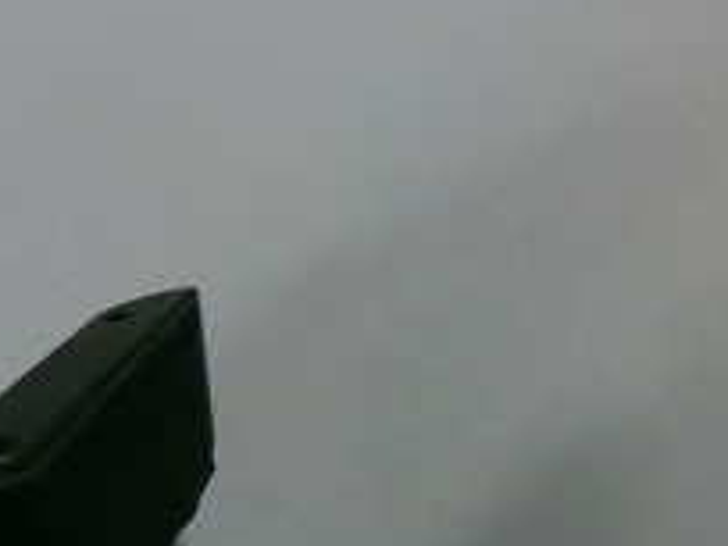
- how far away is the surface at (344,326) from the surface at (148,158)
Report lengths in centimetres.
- About 8.1 centimetres, straight-line.
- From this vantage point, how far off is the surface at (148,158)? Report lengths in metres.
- I'd say 0.218 metres.
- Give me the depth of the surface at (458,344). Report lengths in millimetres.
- Roughly 165 millimetres from the viewpoint.
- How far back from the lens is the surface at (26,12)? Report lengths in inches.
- 10.5 inches from the camera.
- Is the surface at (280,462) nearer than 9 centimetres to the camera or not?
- no
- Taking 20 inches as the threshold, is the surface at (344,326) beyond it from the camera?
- no
